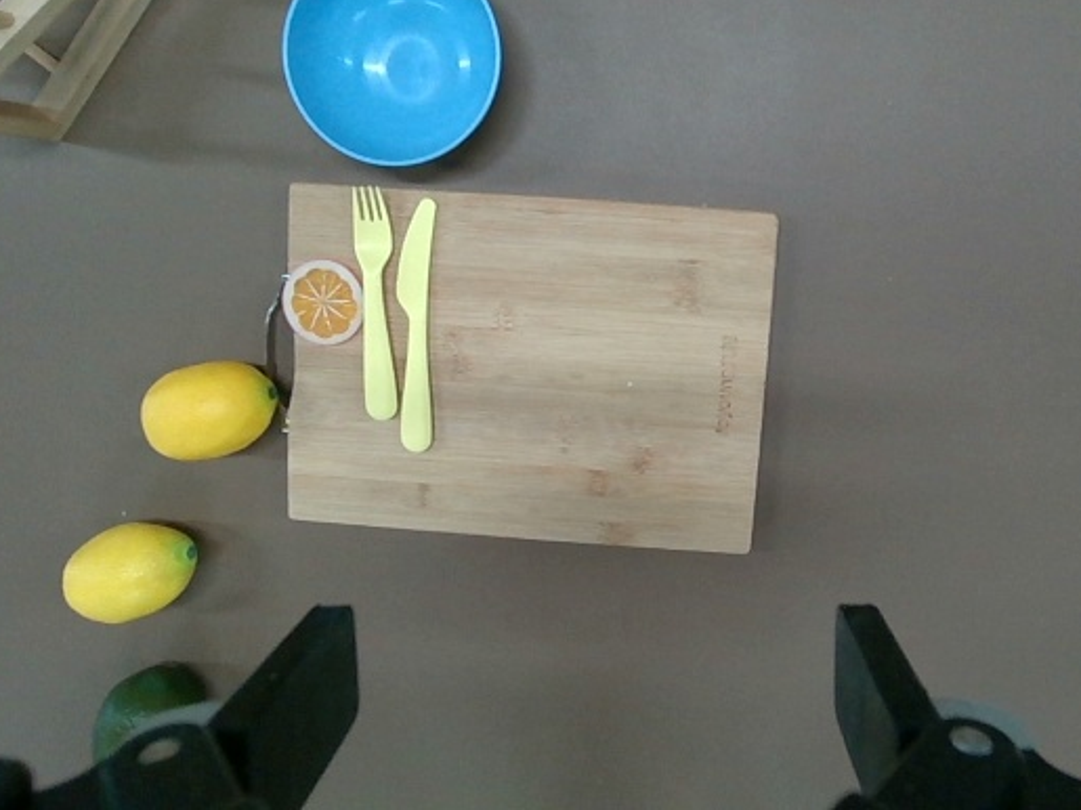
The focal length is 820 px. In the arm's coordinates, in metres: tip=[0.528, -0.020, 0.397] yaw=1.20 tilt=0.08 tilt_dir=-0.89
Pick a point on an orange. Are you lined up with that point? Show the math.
Orange: at (322, 294)
Going straight down, the gripper lands at: (658, 315)
Gap right in the picture ≈ -0.227 m
Gap up in the picture ≈ 0.018 m
Picture right, in the arm's axes = (cos(yaw), sin(yaw)) = (cos(1.20), sin(1.20)) = (0.362, 0.932)
Picture up, in the arm's axes = (-sin(yaw), cos(yaw)) = (-0.932, 0.362)
Move = gap right × picture right + gap up × picture up = -0.227 × (0.362, 0.932) + 0.018 × (-0.932, 0.362) = (-0.099, -0.205) m
New position = tip + move = (0.528, -0.020) + (-0.099, -0.205) = (0.429, -0.225) m
Distance to move = √((-0.099)² + (-0.205)²) = 0.228 m
Lined up (within 0.02 m)? 0.228 ≥ 0.02, so no
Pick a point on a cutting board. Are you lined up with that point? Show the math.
Cutting board: at (597, 328)
Going straight down, the gripper lands at: (658, 315)
Gap right in the picture ≈ -0.041 m
Gap up in the picture ≈ -0.007 m
Picture right, in the arm's axes = (cos(yaw), sin(yaw)) = (cos(1.20), sin(1.20)) = (0.362, 0.932)
Picture up, in the arm's axes = (-sin(yaw), cos(yaw)) = (-0.932, 0.362)
Move = gap right × picture right + gap up × picture up = -0.041 × (0.362, 0.932) + (-0.007) × (-0.932, 0.362) = (-0.008, -0.041) m
New position = tip + move = (0.528, -0.020) + (-0.008, -0.041) = (0.520, -0.061) m
Distance to move = √((-0.008)² + (-0.041)²) = 0.042 m
Lined up (within 0.02 m)? 0.042 ≥ 0.02, so no
